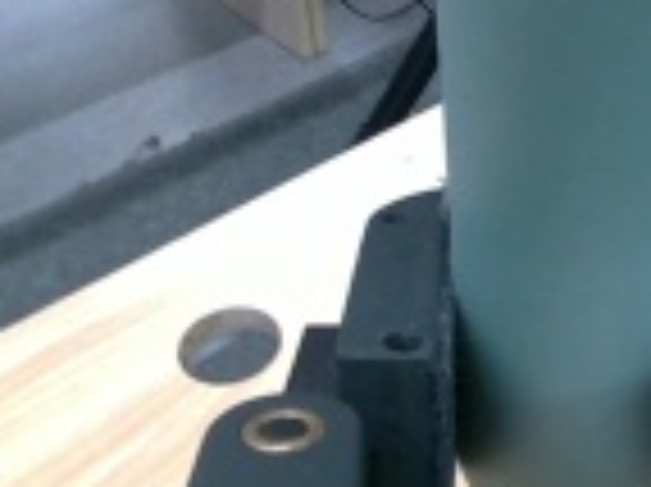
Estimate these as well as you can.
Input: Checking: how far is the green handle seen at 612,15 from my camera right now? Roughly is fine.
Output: 6 cm
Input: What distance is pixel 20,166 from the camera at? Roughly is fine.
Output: 160 cm
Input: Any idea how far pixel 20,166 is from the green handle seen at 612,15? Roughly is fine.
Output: 162 cm
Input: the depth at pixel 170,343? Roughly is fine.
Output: 49 cm
